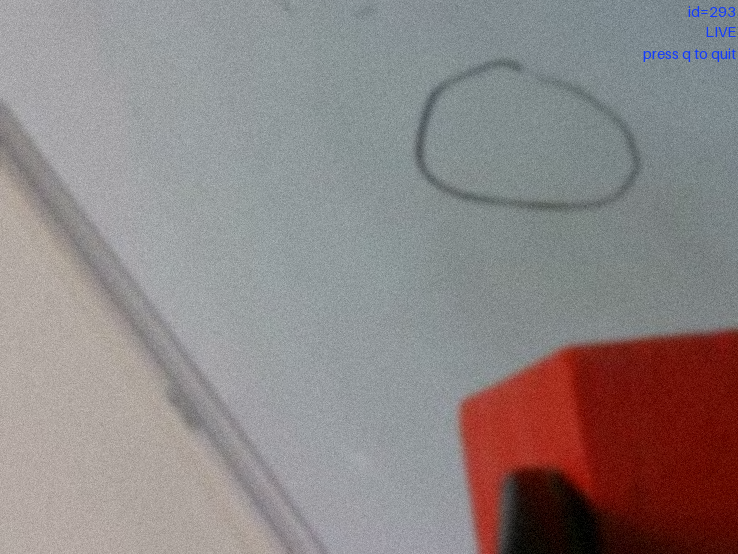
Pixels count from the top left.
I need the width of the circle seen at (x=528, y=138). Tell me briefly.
I'd put it at 10.6 centimeters.

